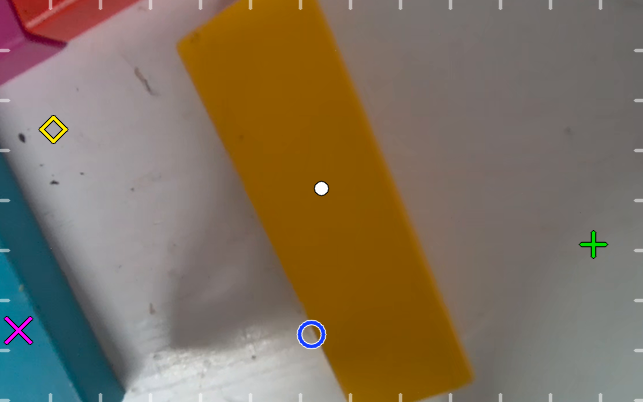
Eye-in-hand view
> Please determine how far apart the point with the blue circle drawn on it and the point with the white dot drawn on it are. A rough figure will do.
Looks like 4 centimetres.
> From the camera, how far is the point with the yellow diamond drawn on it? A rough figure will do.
It's about 9 centimetres away.
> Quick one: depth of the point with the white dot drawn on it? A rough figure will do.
Maybe 8 centimetres.
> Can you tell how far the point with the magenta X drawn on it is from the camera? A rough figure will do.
It's 9 centimetres away.
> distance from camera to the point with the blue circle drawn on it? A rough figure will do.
Roughly 10 centimetres from the viewpoint.
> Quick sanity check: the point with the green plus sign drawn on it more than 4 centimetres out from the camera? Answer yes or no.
yes
